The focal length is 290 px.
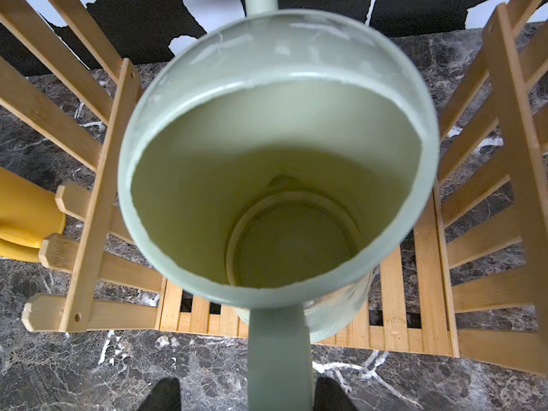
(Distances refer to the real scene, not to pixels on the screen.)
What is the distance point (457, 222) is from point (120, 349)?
1.249 feet

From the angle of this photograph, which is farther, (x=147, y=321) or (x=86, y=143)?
(x=147, y=321)

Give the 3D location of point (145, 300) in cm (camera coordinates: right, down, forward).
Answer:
(-15.0, 10.3, 31.6)

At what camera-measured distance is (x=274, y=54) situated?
9.5cm

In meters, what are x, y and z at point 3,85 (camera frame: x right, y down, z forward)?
(-0.145, -0.060, 0.144)

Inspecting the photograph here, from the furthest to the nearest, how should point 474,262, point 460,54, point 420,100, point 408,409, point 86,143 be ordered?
point 460,54 → point 474,262 → point 408,409 → point 86,143 → point 420,100

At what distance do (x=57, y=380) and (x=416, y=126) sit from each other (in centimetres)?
41.5

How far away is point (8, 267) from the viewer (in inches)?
14.02

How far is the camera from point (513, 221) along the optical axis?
0.196 m

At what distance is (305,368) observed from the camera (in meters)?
0.073

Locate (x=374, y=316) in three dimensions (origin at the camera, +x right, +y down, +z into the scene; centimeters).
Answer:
(9.3, 9.9, 28.2)

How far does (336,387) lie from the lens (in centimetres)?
8.5

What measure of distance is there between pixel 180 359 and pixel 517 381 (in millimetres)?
307

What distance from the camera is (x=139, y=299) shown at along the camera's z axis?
12.49 inches

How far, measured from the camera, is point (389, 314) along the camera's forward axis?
27.0 cm

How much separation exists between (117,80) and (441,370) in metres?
0.366

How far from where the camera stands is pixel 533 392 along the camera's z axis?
0.258 m

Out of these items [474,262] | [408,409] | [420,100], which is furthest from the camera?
[474,262]

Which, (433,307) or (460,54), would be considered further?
(460,54)

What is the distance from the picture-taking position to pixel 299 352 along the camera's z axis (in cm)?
7.4

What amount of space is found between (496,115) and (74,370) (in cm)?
45.2

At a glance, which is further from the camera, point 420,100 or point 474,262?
point 474,262

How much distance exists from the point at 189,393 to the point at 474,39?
494 millimetres
